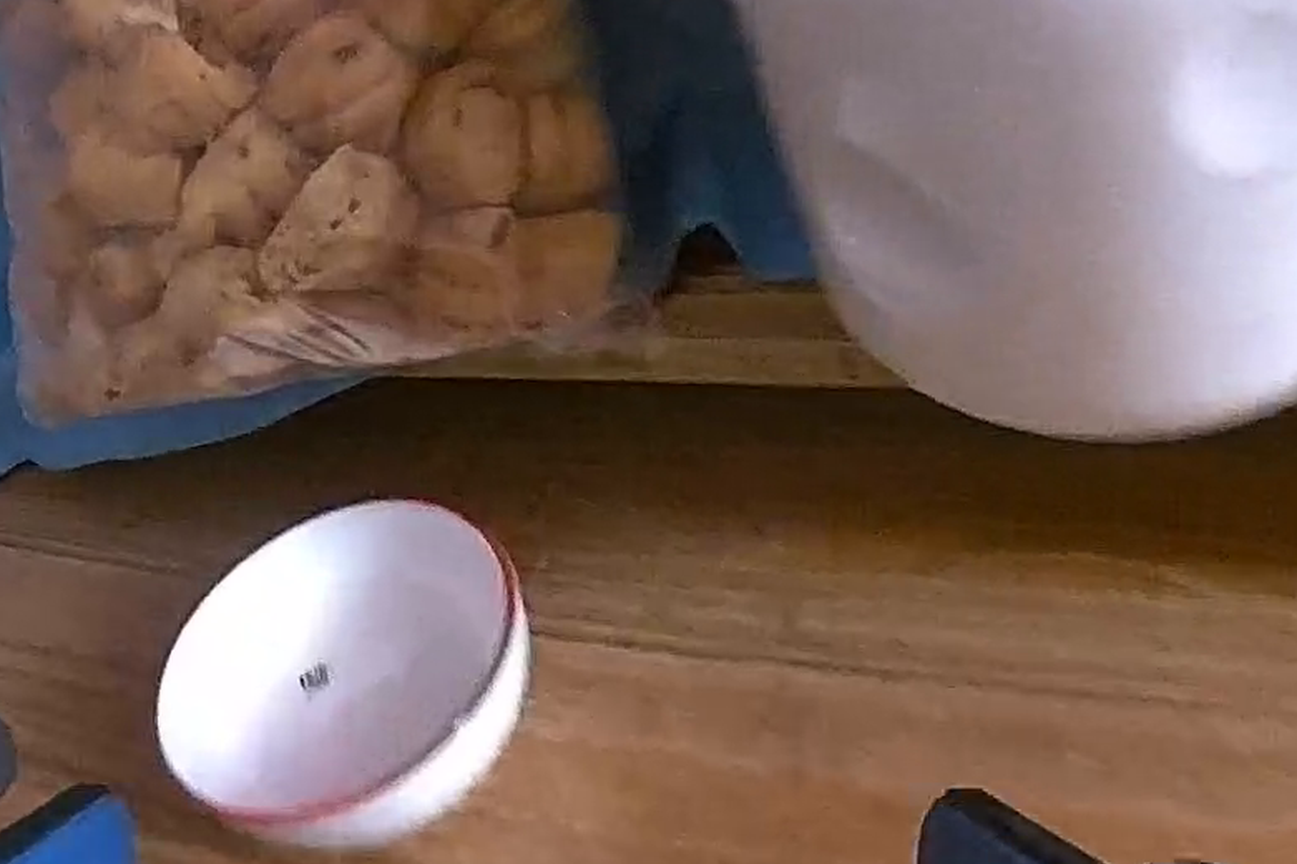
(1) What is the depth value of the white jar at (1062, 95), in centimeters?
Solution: ~14.2 centimeters
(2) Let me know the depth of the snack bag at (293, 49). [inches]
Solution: ~8.7 inches
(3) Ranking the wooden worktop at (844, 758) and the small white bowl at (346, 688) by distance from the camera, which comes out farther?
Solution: the small white bowl
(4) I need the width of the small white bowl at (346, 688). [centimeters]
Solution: ~8.5 centimeters
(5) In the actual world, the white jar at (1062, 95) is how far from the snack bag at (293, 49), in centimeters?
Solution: ~14.1 centimeters
